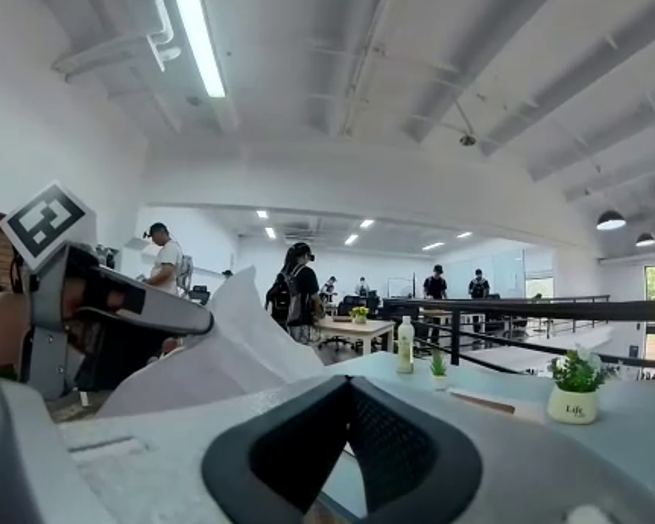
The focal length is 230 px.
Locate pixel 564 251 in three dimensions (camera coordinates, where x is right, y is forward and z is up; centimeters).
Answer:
(481.2, 328.1, 24.7)

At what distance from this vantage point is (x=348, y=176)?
113.12 inches

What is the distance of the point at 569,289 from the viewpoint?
10.320 feet

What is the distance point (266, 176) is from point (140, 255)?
2.09 meters

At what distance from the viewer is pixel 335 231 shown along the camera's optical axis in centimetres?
493.9

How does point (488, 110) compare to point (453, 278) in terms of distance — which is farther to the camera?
point (453, 278)

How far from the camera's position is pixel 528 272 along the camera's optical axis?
3807 mm

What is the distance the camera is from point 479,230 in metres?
2.99

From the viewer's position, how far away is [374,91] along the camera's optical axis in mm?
2280

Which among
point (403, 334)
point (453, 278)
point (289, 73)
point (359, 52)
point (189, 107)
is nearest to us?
point (403, 334)

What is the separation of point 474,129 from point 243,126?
10.662 ft

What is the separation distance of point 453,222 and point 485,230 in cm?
62.4

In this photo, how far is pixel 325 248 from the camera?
5.01 metres

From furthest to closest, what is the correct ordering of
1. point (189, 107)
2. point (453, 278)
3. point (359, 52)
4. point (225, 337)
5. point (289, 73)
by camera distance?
point (453, 278) → point (189, 107) → point (289, 73) → point (359, 52) → point (225, 337)

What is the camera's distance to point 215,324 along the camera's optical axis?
0.18 meters

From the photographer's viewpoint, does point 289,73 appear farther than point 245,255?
No

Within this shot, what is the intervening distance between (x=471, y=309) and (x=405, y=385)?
0.94 metres

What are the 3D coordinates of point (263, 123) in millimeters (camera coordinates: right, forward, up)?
(-893, 2834, 1860)

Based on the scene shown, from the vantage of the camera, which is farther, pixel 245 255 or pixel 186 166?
pixel 245 255

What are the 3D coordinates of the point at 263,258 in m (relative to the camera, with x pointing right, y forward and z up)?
(-1.422, 5.078, 0.069)

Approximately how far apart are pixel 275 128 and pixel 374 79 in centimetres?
145.0

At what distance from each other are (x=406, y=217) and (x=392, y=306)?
1.16m

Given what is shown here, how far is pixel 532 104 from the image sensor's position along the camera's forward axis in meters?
1.92
